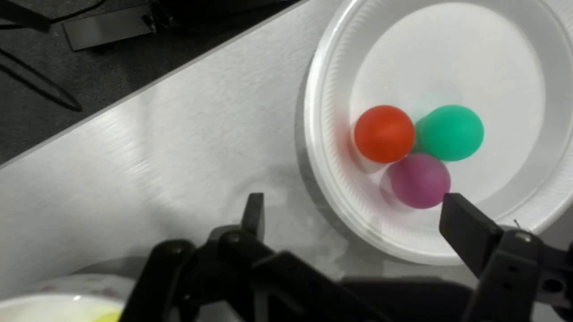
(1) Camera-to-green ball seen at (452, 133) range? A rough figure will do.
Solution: ~21 centimeters
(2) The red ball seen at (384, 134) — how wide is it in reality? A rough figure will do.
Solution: ~4 centimeters
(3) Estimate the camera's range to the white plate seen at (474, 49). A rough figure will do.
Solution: ~24 centimeters
